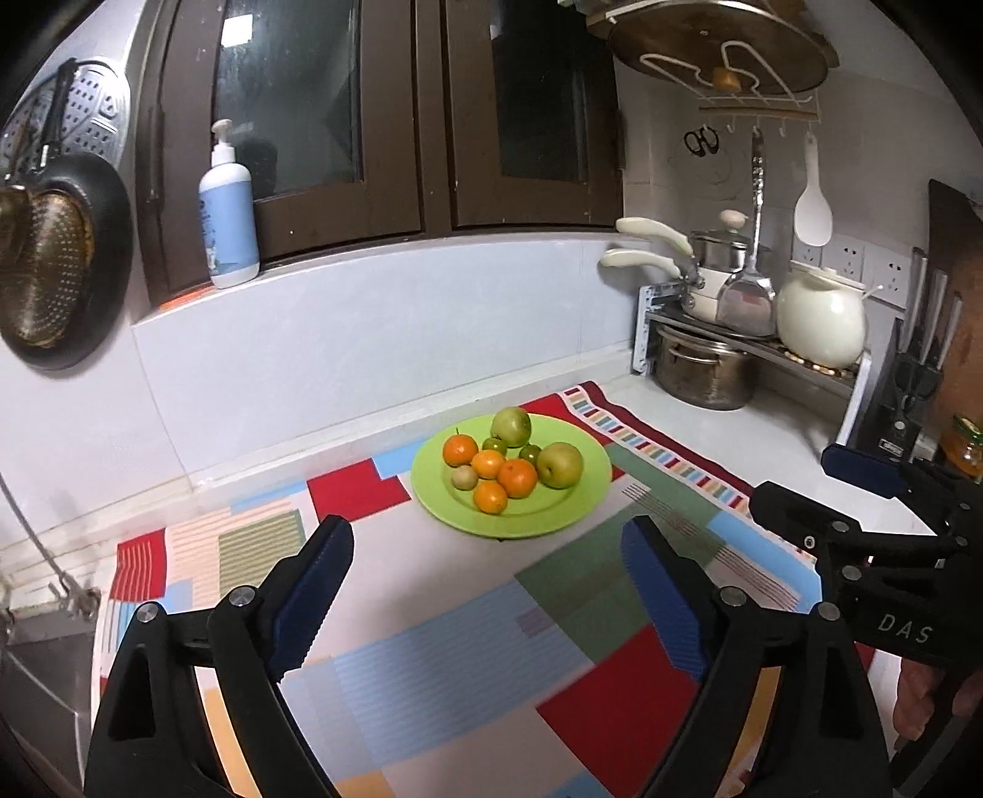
- Would a sticker reading 'bigger of the pair' be misplaced if it went on the steel pot seen at x=704, y=372 rather than the green apple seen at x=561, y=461?
- no
- Of left or right, which half of the picture contains the steel pot seen at x=704, y=372?
- right
- If you listed the objects in the order a Hebrew reader scans a line, which comes first, the soap bottle seen at x=223, y=189 or the green apple?
- the green apple
- To photograph it on a seamless paper sweep, which of the green apple or the steel pot seen at x=704, y=372 would need the longer sheet?
- the steel pot
